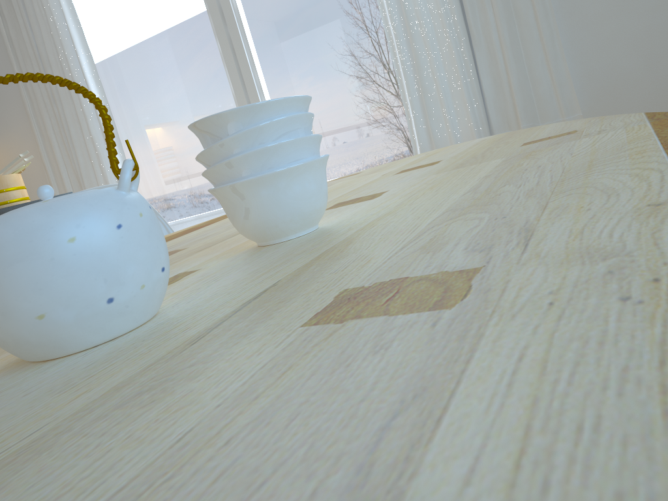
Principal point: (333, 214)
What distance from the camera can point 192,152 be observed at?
3650mm

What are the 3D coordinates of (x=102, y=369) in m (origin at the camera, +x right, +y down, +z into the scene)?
(-0.14, 0.09, 0.35)

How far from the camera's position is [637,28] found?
7.84 feet

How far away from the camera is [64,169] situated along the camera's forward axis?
3930mm

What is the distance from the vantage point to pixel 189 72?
3.52 meters

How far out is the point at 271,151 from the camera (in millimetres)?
628

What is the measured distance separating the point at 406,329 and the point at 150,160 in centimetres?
379

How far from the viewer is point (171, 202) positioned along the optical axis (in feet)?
12.5

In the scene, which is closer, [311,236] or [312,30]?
[311,236]

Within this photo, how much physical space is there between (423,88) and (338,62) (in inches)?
23.1

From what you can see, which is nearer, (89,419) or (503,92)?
(89,419)

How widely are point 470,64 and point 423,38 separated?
0.26 metres

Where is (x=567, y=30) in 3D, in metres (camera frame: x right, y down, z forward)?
(1.01, -0.79, 2.50)

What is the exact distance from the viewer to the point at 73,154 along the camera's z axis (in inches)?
150

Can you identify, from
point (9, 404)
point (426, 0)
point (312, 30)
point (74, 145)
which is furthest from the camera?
point (74, 145)

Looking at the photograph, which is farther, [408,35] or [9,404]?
[408,35]

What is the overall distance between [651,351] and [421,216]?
387 millimetres

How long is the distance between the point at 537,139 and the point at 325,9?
227cm

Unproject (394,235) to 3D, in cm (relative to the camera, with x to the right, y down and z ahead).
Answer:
(5, 2, 51)

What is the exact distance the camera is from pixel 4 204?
2382 millimetres

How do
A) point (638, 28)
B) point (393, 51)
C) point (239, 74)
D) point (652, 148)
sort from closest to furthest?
point (652, 148)
point (638, 28)
point (393, 51)
point (239, 74)

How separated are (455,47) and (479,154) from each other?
169 centimetres

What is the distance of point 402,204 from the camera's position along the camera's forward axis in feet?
2.26
